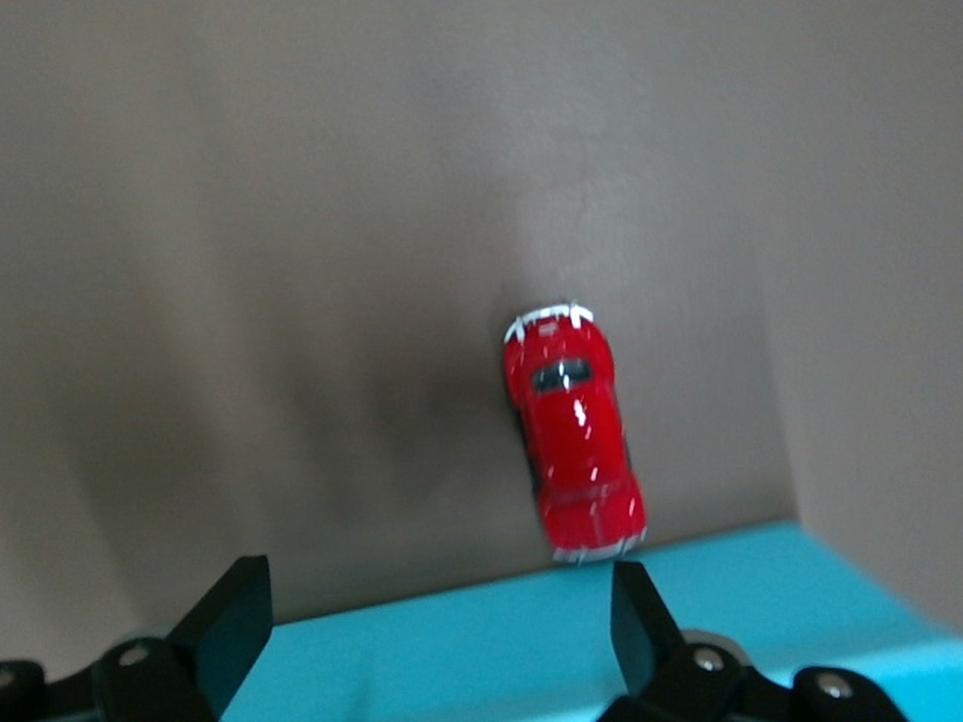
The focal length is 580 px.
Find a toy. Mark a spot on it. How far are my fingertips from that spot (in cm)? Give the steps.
Where the fingertips would meet: pixel (446, 575), depth ~ 16.4 cm
Toy: pixel (560, 367), depth ~ 23.8 cm
Forward = object depth - fingertip depth = 23.8 - 16.4 = 7.4 cm
Right of the fingertips ~ 4.1 cm
Down from the fingertips ~ -5.8 cm
Distance = sqrt(forward**2 + right**2 + down**2) = sqrt(7.4**2 + 4.1**2 + (-5.8)**2) = 10.3 cm
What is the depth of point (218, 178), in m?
0.251
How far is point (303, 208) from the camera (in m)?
0.253
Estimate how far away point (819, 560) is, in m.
0.241
